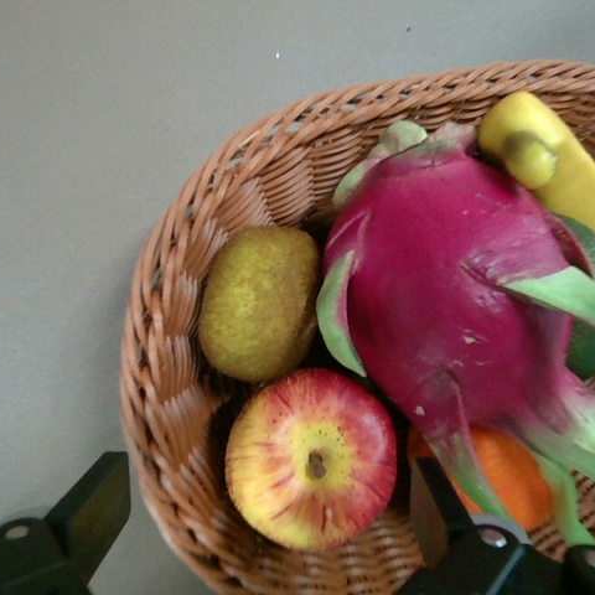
Q: Is the apple or the banana located closer to the gripper's fingertips?
A: the apple
Q: Which way do you shift the gripper sideways to narrow the gap between it and the small orange fruit @ <511, 470>?
A: right
Q: The banana doesn't move. Which direction in the frame, up or down, does the small orange fruit @ <511, 470> have to travel to reach it?
A: up
Q: gripper needs to back off from the basket @ <274, 174> — up or down in the frame?
A: down
Q: With respect to the banana, is the basket @ <274, 174> on the right or the left as seen in the photo?
A: left
Q: Does a forward move of 2 centimetres take the gripper's fingertips past the small orange fruit @ <511, 470>?
A: no
